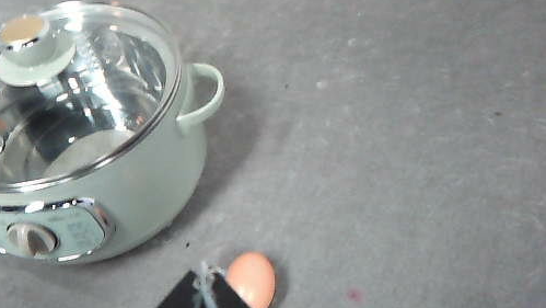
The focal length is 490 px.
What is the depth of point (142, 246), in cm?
48.1
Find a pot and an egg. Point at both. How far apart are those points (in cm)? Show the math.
Pot: pixel (61, 127), depth ≈ 53.0 cm
Egg: pixel (251, 272), depth ≈ 40.7 cm
Offset across the image ≈ 23.5 cm
Depth offset = 53.0 - 40.7 = 12.3 cm
Straight-line distance = sqrt(offset across the image^2 + depth offset^2) = sqrt(23.5^2 + 12.3^2) = 26.5 cm
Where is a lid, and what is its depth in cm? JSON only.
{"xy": [57, 91], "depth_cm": 50.6}
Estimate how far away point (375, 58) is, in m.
0.581
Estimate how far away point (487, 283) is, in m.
0.405
